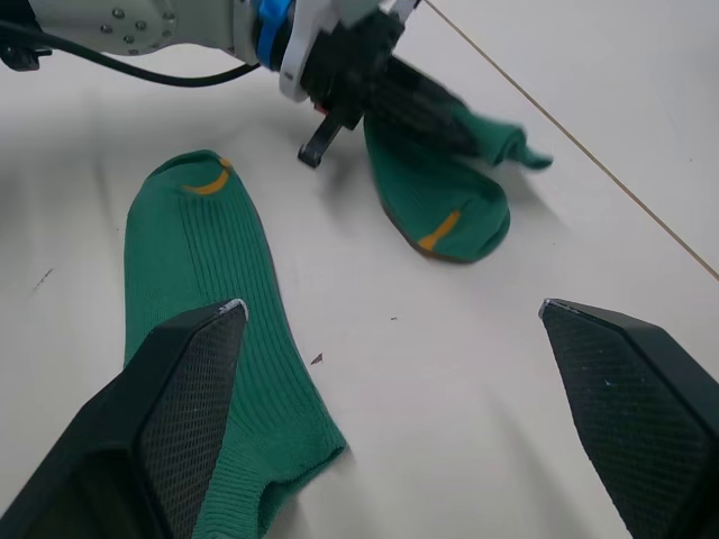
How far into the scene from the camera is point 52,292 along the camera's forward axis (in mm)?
224

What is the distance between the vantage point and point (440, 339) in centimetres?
21.7

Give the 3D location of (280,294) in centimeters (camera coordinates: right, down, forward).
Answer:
(-4.0, 1.4, 22.5)

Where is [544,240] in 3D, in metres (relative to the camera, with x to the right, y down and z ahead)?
(0.109, -0.016, 0.256)

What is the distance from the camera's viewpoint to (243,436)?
0.582 ft

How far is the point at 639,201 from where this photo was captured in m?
0.279

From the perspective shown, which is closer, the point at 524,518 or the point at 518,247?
the point at 524,518

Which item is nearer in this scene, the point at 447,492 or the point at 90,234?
the point at 447,492

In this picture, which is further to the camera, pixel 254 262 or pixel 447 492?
pixel 254 262

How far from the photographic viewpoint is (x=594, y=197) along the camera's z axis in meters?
0.279

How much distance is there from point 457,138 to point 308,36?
92mm

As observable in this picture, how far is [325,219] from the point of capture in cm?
25.7

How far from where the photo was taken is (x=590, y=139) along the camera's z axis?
1.029 feet

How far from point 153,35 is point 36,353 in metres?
0.170

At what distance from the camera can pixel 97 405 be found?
0.061 m

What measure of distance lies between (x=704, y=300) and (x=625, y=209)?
0.227 ft

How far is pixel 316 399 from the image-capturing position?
0.614 ft

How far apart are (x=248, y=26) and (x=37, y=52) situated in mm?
109

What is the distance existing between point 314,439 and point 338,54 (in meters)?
0.181

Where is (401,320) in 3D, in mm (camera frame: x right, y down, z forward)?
(21, 27, 223)

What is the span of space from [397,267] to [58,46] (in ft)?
0.677
